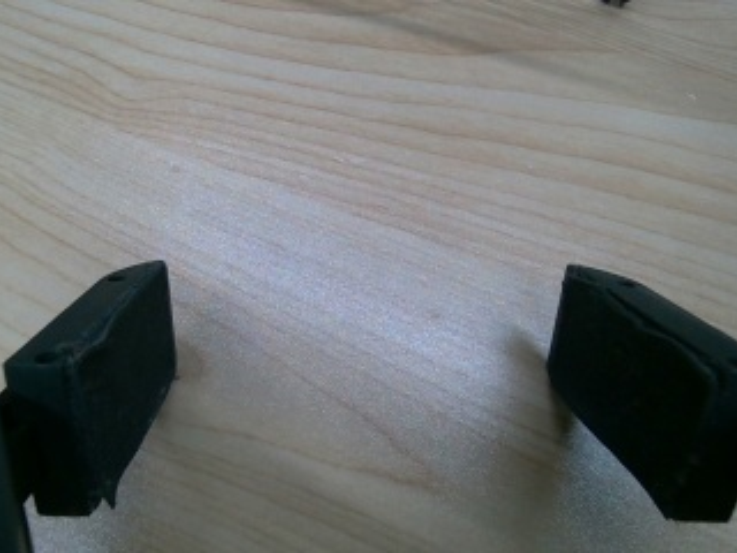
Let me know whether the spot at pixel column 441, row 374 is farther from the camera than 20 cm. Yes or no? No.
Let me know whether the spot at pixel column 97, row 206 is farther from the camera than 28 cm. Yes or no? No.
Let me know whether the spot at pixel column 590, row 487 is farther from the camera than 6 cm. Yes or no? Yes.
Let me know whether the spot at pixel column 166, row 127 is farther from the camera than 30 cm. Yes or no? No.
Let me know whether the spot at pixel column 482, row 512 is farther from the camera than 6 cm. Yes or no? Yes.
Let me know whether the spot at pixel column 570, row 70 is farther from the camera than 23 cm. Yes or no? No.
